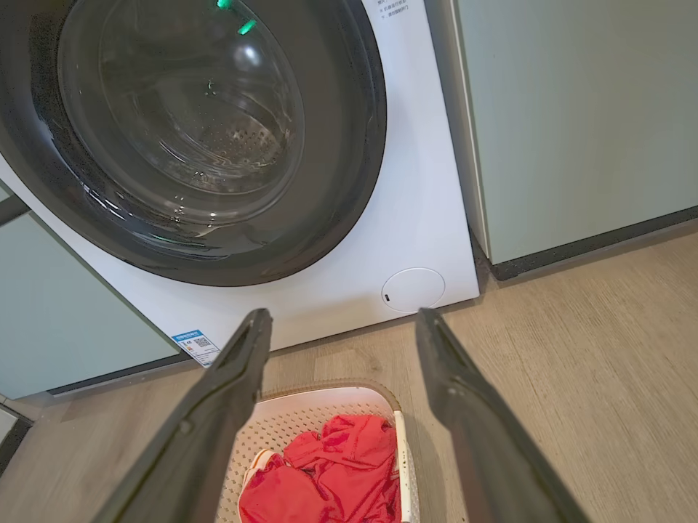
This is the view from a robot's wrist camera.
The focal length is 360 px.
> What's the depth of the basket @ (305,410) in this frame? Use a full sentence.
The range from the camera to the basket @ (305,410) is 53 centimeters.
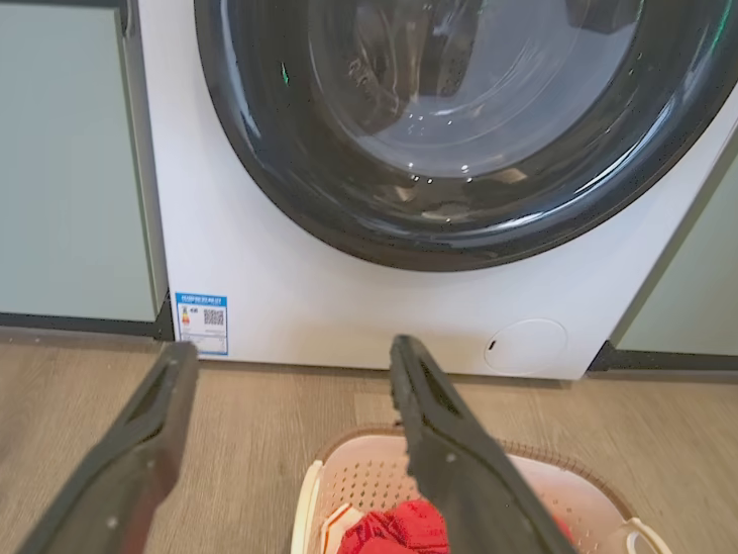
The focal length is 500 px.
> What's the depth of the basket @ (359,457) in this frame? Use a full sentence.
The range from the camera to the basket @ (359,457) is 51 centimeters.
